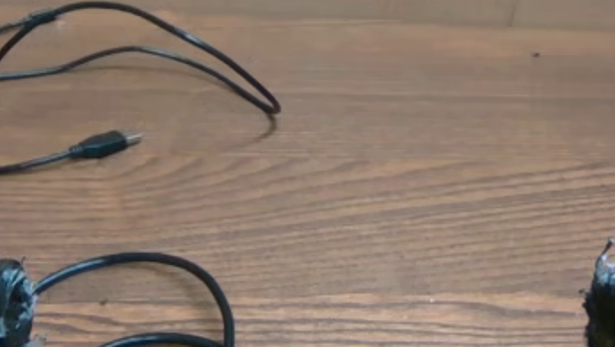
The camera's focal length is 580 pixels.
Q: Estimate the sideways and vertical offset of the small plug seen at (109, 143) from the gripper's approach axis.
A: 5.6 inches left and 5.2 inches down
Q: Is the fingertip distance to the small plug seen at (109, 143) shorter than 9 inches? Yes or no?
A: No
